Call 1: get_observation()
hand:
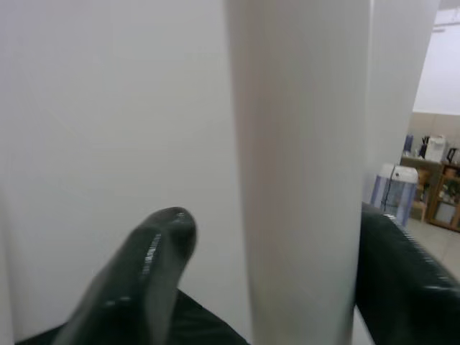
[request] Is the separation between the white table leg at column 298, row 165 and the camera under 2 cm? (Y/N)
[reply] N
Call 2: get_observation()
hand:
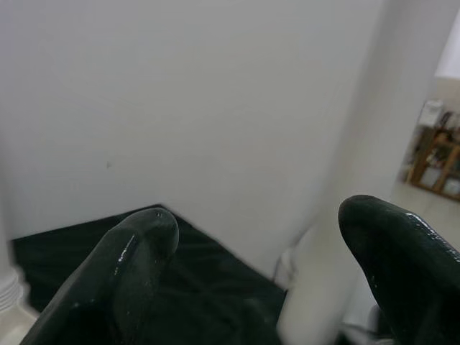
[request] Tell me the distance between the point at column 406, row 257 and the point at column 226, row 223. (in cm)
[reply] 75.4
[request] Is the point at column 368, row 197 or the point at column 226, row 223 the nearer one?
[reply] point at column 368, row 197
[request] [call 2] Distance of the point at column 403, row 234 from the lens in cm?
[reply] 7.1
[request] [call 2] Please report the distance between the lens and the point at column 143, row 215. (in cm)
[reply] 8.5
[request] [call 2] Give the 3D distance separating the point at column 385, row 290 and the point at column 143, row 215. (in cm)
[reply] 6.8
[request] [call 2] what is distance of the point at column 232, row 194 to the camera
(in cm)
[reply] 79.3
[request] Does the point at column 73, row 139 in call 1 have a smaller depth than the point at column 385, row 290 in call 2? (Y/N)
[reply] N
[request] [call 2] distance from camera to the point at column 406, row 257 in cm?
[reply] 6.8
